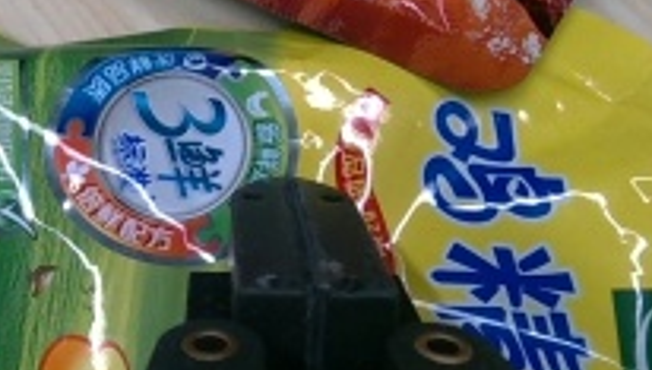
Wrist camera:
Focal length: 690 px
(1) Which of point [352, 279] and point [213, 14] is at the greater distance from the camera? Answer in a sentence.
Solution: It's point [213, 14].
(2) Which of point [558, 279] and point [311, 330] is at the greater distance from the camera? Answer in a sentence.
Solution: It's point [558, 279].
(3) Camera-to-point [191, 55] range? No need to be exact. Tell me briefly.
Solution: About 126 mm.
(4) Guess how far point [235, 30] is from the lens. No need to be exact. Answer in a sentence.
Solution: The camera is 138 mm from point [235, 30].
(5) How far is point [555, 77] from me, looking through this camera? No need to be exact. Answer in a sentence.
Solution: It's roughly 141 mm from the lens.
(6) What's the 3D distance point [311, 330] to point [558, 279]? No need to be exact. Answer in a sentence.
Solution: It's about 64 mm.
